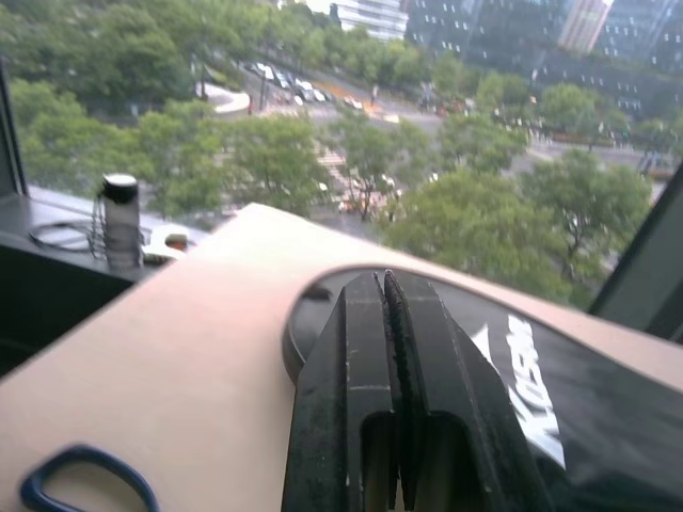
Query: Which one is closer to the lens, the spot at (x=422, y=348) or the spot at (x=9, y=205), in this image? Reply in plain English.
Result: It's the spot at (x=422, y=348).
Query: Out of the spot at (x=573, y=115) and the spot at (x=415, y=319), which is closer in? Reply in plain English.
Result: The spot at (x=415, y=319) is closer.
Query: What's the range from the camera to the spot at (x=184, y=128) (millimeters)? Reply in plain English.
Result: The depth is 1059 millimetres.
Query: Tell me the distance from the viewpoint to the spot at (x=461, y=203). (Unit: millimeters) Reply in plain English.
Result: I'd say 1051 millimetres.
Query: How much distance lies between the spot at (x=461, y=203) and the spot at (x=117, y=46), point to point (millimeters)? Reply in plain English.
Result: Just about 910 millimetres.
